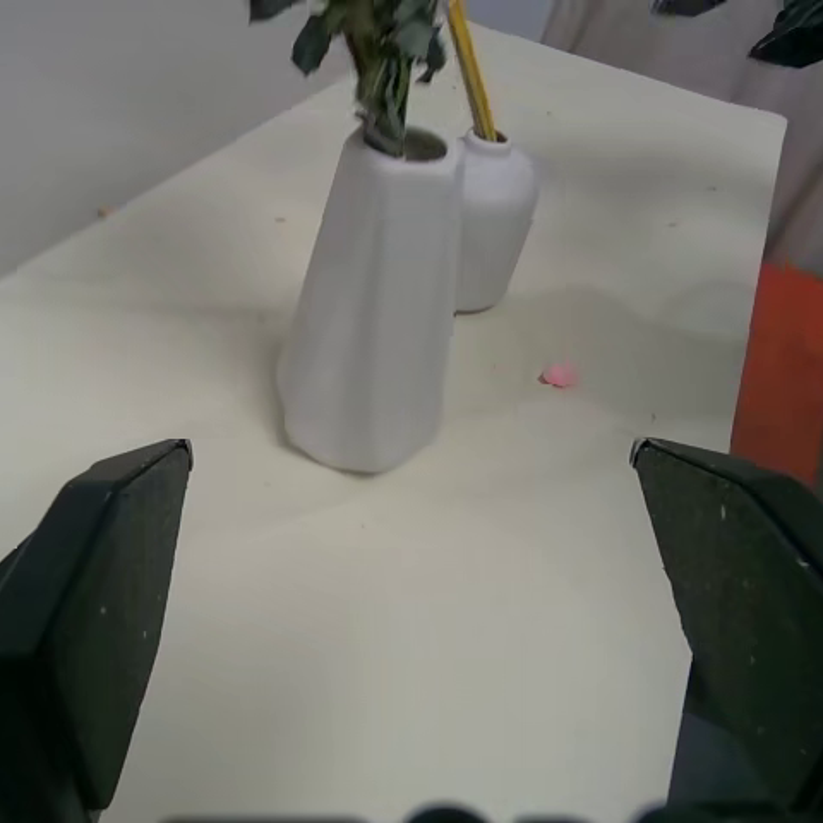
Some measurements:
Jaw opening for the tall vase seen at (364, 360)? 5.9 centimeters
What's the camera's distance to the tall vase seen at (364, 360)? 25.8 centimeters
